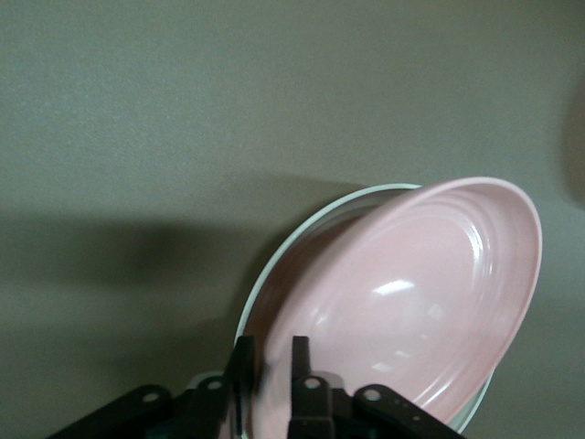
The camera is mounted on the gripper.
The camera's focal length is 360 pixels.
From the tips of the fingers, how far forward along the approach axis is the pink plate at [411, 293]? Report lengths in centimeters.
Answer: ~4 centimeters.
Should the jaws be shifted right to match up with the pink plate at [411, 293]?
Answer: Yes.
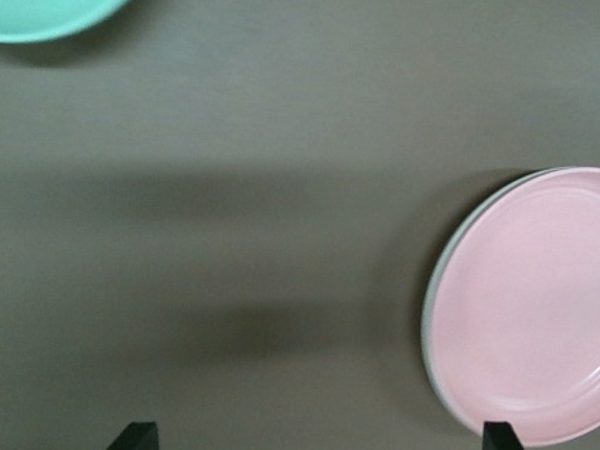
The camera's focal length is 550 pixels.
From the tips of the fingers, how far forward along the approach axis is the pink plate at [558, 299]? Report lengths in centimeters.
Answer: ~23 centimeters.
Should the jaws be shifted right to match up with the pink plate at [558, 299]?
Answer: Yes.
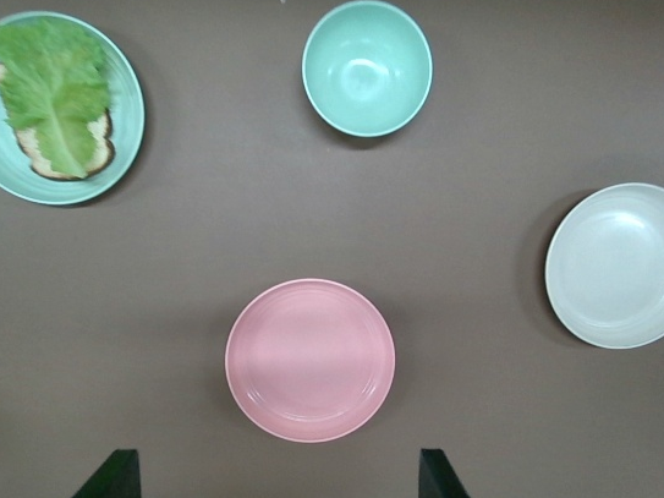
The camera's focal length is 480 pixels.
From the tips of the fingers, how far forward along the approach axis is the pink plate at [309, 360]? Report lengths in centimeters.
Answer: ~41 centimeters.
